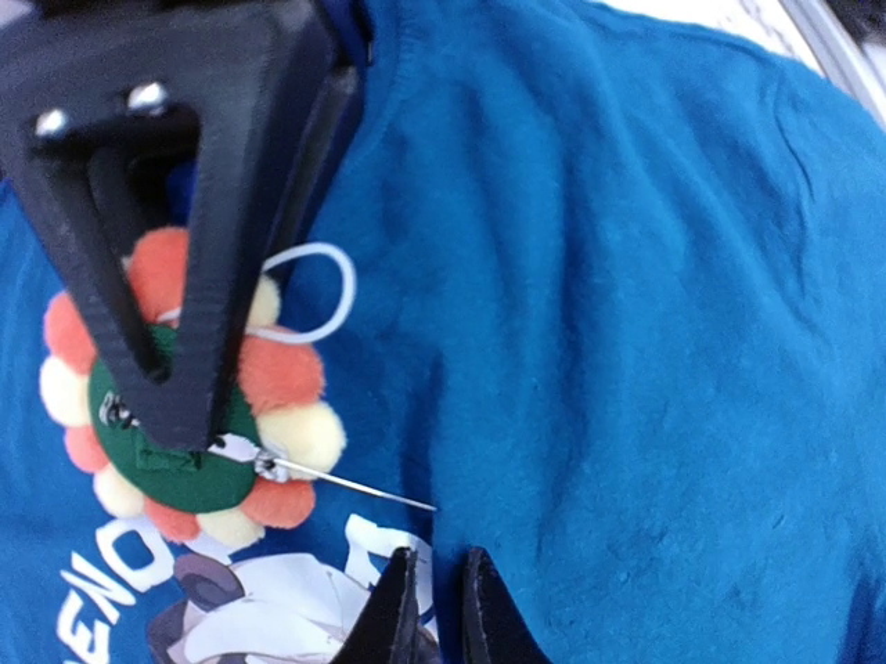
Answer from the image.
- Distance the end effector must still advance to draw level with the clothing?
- 3.3 cm along the approach axis.
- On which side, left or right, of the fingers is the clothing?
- Right, that's it.
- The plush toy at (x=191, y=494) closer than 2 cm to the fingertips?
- no
